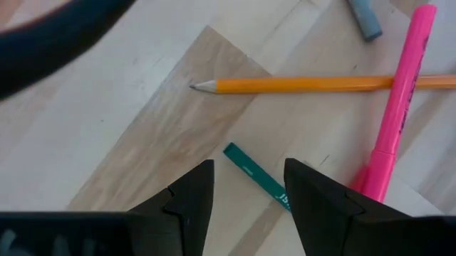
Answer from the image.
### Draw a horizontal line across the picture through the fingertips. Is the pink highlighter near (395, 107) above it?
Yes.

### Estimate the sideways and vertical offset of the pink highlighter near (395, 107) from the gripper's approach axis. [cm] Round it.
Shift 7 centimeters right and 3 centimeters up.

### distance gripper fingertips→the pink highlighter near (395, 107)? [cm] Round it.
I estimate 8 centimeters.

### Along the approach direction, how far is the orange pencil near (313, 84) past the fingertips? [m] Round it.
0.03 meters ahead.

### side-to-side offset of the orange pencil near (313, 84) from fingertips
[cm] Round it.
Just about 4 centimeters right.

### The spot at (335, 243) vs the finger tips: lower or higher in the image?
The spot at (335, 243) is lower in the image.

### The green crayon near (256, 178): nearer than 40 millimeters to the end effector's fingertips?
Yes.

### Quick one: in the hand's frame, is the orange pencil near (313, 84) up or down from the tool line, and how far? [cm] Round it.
Shift 4 centimeters up.

